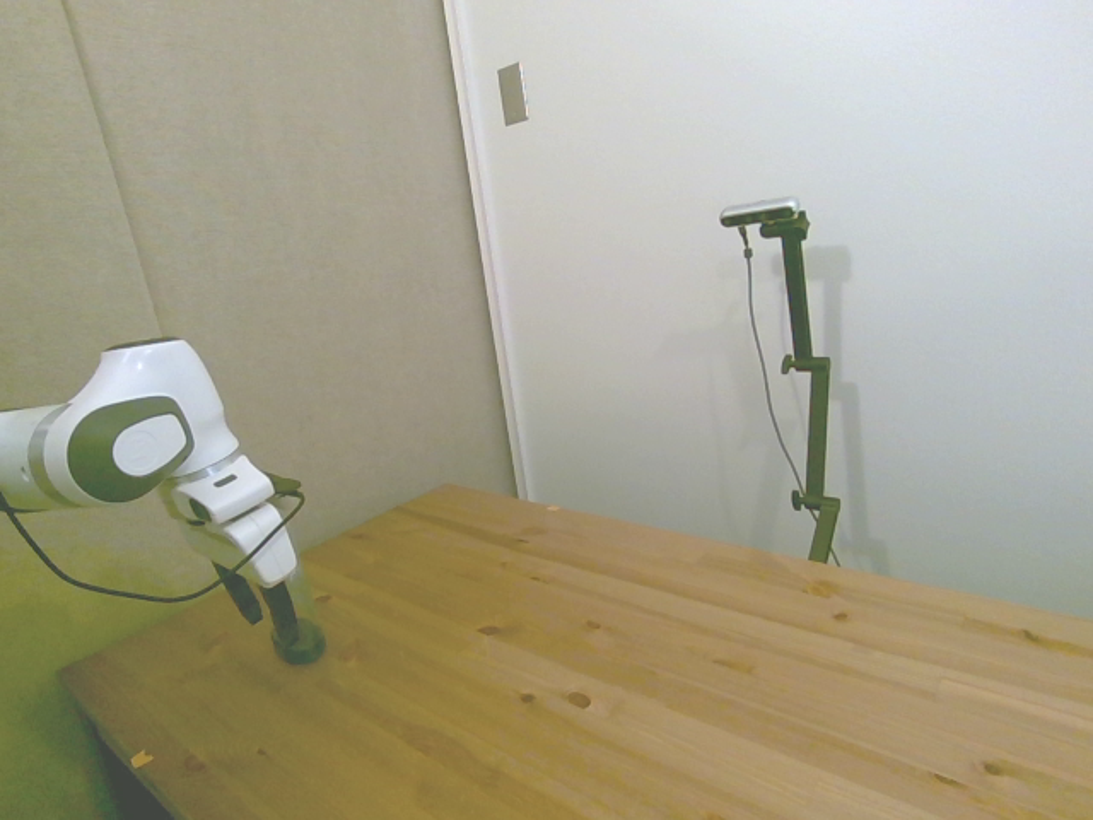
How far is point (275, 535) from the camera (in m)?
0.661
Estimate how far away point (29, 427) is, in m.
0.573
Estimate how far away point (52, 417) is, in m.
0.569
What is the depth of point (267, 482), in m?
0.665
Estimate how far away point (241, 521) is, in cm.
64.5
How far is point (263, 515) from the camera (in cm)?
65.8
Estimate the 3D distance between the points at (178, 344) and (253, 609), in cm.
33.0
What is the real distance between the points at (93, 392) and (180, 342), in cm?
9.3
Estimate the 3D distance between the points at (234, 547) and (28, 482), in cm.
18.2
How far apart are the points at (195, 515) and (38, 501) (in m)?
0.125
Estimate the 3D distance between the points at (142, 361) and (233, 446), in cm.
12.0
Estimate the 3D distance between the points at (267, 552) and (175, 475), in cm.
11.8
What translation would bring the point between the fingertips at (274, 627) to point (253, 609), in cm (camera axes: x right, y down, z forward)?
-3.3, -1.5, 2.2
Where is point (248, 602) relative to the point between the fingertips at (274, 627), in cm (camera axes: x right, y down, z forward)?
-3.7, -2.4, 1.7
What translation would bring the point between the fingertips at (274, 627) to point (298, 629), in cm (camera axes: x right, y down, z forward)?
3.8, -0.8, -3.0
